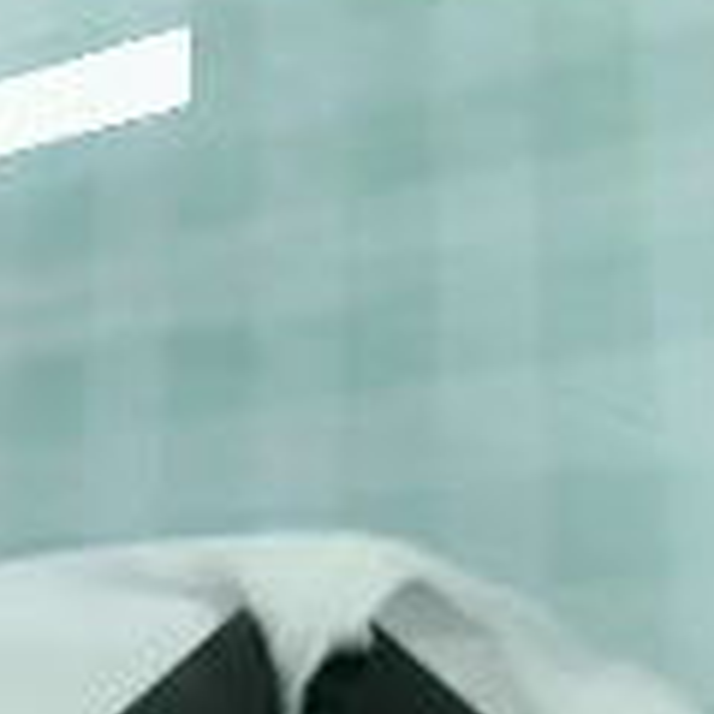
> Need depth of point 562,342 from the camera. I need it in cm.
47.6 cm
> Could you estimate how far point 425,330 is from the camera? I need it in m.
0.498 m
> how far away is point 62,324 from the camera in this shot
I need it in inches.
22.3 in
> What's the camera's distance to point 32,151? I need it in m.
0.599 m
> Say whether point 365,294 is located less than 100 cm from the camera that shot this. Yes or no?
yes
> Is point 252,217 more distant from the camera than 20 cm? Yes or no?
yes
